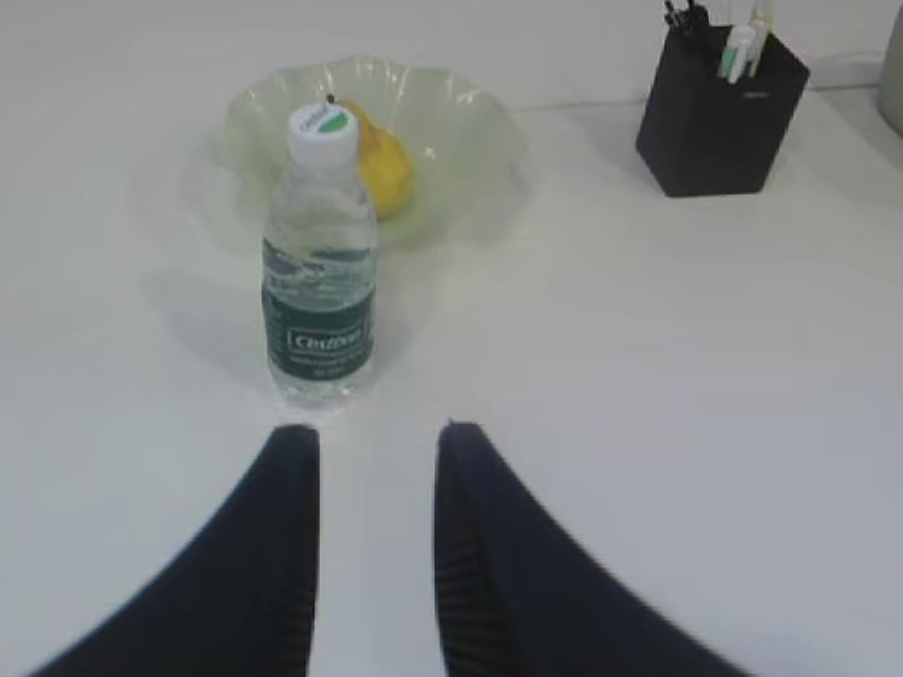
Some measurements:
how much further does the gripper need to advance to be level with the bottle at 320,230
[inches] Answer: 11.1 inches.
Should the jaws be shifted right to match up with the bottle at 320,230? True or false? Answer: False.
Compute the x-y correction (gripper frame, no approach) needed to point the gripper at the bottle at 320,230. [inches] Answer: Left by 0.9 inches, then down by 2.4 inches.
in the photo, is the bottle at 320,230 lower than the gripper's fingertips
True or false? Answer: False.
